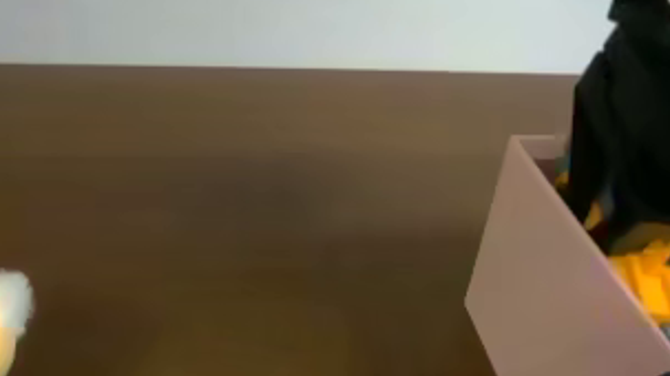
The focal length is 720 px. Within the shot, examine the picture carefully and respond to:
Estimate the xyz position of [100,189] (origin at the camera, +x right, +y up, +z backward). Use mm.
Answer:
(-147, 0, -445)

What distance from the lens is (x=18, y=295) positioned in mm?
255

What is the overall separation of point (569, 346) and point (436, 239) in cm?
17.1

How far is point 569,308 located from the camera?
0.275 metres

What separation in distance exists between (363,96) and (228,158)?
0.519 feet

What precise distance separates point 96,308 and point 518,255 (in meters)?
0.205

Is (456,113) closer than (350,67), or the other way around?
(456,113)

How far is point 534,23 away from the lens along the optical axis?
664mm

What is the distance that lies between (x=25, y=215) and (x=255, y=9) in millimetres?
277

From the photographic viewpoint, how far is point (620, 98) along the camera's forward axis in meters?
0.254

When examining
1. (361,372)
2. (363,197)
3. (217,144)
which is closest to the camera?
(361,372)

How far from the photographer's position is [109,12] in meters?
0.578

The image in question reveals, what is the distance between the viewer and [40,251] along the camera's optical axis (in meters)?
0.389

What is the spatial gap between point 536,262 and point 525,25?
0.415 meters

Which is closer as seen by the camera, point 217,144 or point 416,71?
point 217,144

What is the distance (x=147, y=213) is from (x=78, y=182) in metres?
0.056

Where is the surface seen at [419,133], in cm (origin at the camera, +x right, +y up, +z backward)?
(6.5, 4.2, -55.8)

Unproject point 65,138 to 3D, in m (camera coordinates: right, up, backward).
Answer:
(-0.188, 0.035, -0.493)

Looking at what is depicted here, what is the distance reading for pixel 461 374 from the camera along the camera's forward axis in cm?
34.9

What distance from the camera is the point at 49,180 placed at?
44.6 centimetres

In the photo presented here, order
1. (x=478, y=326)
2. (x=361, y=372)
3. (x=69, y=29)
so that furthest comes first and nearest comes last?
(x=69, y=29) > (x=478, y=326) > (x=361, y=372)

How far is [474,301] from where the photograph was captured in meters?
0.375

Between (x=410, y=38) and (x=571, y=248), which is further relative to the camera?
(x=410, y=38)
